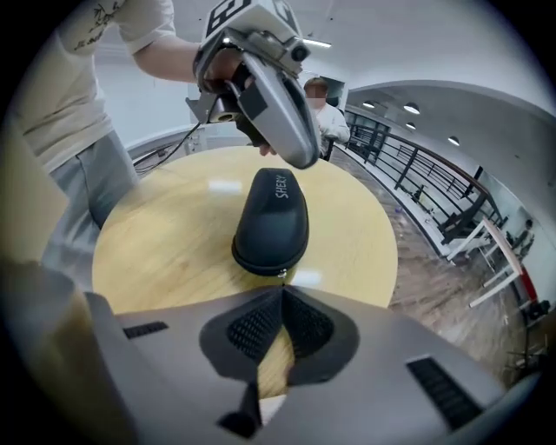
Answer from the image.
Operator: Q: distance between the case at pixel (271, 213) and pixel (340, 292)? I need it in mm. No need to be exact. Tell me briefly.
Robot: 112mm
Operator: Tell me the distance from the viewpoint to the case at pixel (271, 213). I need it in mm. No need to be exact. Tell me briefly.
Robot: The camera is 122mm from the case at pixel (271, 213).
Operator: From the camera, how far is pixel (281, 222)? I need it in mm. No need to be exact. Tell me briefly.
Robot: About 119mm from the camera.
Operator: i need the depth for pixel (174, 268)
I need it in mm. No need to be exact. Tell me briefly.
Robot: 117mm from the camera.
